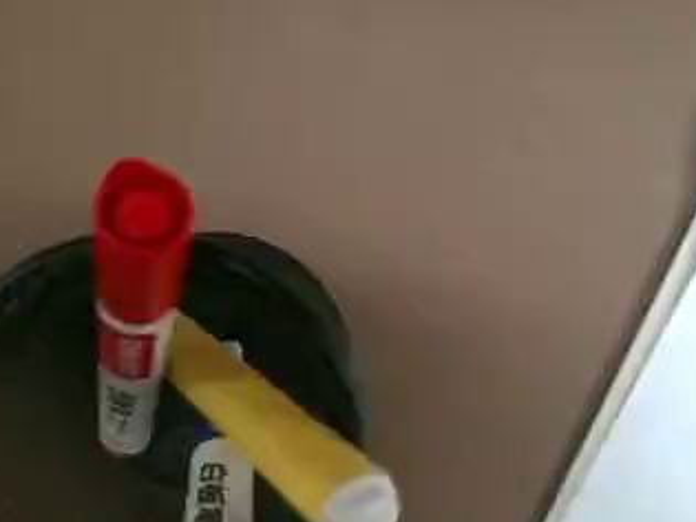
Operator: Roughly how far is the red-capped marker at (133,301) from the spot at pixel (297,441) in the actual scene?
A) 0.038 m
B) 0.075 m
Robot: A) 0.038 m
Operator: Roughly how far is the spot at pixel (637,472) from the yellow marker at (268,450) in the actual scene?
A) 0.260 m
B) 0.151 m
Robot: B) 0.151 m
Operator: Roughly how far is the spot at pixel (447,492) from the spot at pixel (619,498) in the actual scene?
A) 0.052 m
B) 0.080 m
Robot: A) 0.052 m
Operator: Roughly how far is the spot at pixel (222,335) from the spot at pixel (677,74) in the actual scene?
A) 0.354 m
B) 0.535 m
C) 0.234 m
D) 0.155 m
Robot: D) 0.155 m
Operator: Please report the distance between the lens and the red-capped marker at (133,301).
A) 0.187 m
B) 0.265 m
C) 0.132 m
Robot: C) 0.132 m
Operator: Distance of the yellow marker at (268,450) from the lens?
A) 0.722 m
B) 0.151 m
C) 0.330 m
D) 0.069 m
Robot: B) 0.151 m
